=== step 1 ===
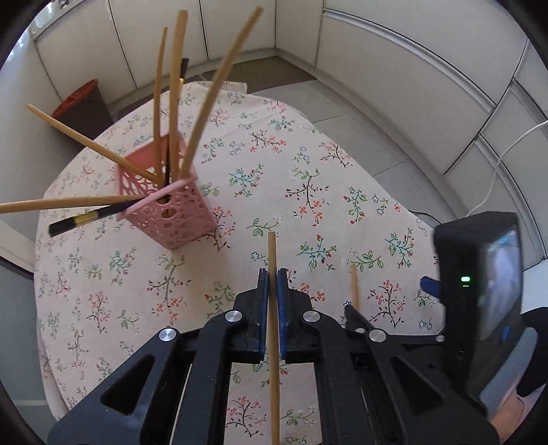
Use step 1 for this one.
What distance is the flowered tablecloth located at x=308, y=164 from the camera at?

28.3 centimetres

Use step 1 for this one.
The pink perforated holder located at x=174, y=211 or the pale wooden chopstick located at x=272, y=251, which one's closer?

The pale wooden chopstick

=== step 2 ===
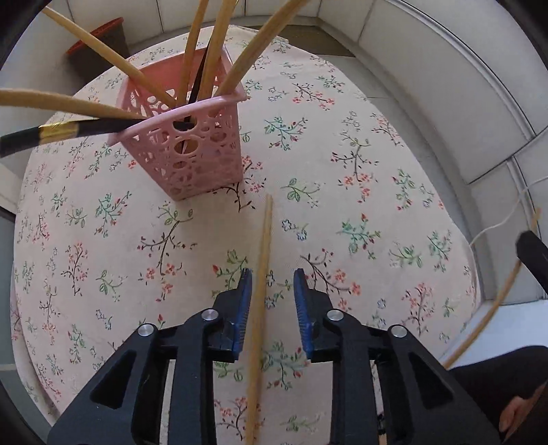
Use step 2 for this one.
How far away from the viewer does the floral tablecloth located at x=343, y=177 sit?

19.7 centimetres

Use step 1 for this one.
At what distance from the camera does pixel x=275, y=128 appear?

31.6 centimetres

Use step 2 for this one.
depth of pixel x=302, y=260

17.1 centimetres

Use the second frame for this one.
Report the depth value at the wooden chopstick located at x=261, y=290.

16.1 centimetres

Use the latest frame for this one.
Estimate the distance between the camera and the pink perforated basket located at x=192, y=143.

11.7 centimetres

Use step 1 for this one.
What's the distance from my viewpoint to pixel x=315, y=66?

78.5 centimetres

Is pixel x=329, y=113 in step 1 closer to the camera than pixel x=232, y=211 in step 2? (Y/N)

N

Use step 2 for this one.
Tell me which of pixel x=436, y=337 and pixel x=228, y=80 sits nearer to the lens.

Pixel x=228, y=80

